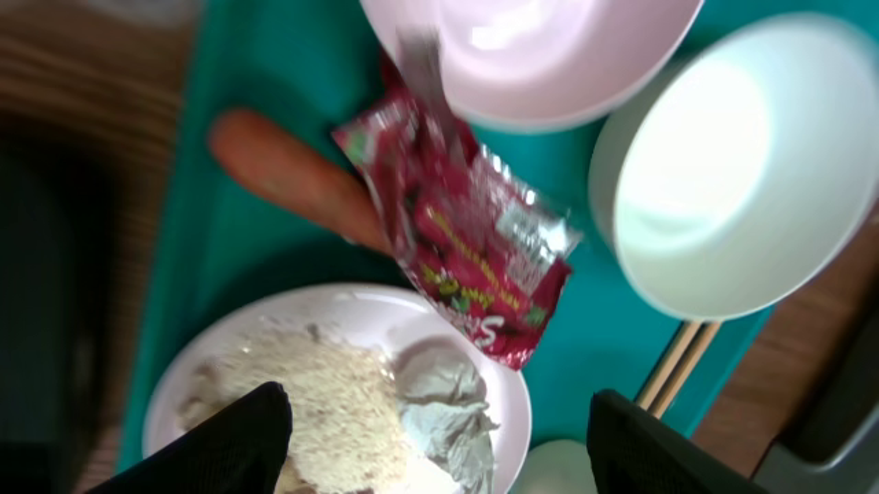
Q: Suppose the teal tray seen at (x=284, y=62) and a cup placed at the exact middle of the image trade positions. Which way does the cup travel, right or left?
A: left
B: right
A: A
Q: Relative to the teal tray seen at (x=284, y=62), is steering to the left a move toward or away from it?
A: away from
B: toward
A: B
